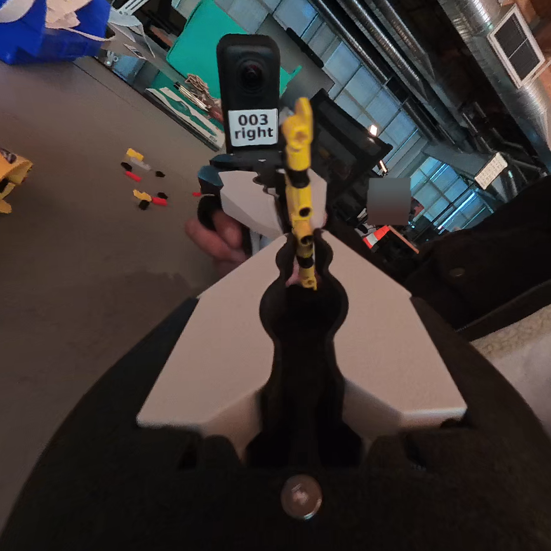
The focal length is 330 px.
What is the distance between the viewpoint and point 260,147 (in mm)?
285

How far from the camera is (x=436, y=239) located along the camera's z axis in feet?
1.249

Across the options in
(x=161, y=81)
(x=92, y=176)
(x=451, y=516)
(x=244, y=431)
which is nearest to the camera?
(x=451, y=516)

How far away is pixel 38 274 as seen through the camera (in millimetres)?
208

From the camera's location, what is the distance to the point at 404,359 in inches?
2.93

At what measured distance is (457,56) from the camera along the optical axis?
4328 millimetres

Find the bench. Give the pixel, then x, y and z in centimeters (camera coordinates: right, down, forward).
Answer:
(42,297), at (-12.6, 1.2, 19.8)

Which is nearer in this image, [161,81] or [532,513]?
[532,513]

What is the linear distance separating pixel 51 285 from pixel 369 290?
0.629ft

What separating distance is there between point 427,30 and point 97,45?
550.8cm

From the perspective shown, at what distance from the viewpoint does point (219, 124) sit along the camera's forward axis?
105.1 cm

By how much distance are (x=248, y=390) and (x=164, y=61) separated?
4.759 ft

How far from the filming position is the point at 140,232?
1.006 ft

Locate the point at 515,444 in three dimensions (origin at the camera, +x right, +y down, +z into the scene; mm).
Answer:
(44, 31, 57)

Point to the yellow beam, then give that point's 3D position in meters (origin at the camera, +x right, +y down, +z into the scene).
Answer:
(299, 195), at (0.009, -0.029, 0.120)

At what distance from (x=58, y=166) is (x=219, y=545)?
1.097 feet

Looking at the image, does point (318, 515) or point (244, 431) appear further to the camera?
point (244, 431)

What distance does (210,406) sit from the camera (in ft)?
0.226

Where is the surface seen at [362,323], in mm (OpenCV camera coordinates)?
(23, 13, 85)
